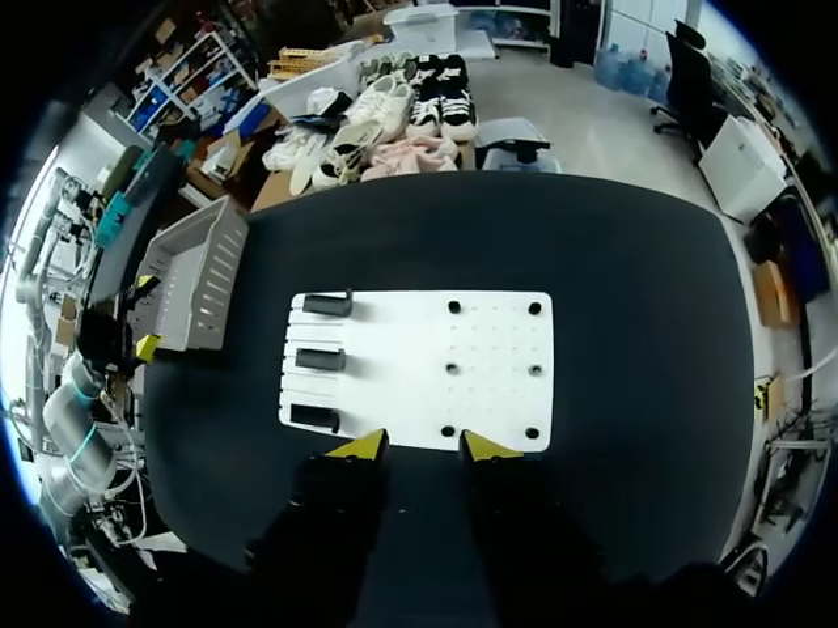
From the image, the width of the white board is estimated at 0.158 m.
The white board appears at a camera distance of 0.279 m.
